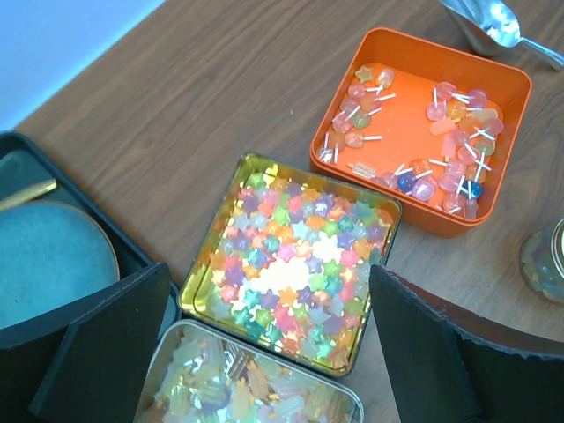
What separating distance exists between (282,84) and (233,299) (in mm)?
271

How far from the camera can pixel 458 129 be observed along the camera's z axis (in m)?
0.395

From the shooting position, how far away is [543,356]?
0.051 meters

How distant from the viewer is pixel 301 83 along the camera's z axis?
0.436 metres

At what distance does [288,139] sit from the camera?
0.413 m

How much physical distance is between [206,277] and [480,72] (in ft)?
1.230

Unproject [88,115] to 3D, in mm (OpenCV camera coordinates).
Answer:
(-260, -129, 445)

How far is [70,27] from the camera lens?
1.426ft

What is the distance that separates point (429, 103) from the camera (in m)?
0.412

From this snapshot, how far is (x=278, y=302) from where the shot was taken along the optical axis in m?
0.348

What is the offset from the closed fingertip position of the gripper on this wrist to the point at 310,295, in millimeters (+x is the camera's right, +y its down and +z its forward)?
(31, 58, 199)

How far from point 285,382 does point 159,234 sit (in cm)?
20.8

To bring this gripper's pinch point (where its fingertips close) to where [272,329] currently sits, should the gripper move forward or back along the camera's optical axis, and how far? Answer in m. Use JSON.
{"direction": "forward", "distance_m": 0.191}

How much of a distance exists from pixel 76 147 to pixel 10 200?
0.097 metres

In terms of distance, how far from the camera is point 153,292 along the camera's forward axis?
0.424 feet

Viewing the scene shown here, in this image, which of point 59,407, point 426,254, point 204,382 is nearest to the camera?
point 59,407

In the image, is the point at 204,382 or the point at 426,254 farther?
the point at 426,254

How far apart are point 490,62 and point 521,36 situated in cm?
13.1

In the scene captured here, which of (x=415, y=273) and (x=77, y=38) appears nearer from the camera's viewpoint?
(x=415, y=273)

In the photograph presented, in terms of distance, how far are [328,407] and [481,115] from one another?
0.363 meters

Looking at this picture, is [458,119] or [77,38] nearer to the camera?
[458,119]

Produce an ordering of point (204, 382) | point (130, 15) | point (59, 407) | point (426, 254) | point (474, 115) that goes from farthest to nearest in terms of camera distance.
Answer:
point (130, 15)
point (474, 115)
point (426, 254)
point (204, 382)
point (59, 407)

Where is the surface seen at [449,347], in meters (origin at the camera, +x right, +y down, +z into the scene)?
(0.037, 0.030, 0.077)

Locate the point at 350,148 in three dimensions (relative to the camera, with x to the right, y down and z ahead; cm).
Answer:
(7.3, -7.7, 40.2)

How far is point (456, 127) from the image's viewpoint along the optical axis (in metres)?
0.401

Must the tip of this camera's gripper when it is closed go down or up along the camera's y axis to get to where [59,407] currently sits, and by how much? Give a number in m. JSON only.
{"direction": "down", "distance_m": 0.018}

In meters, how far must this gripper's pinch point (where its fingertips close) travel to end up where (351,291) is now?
0.216
